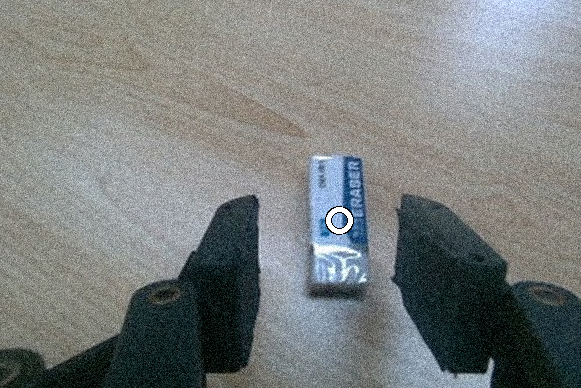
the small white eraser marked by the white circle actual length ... 0.04 m
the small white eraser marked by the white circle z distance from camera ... 0.12 m
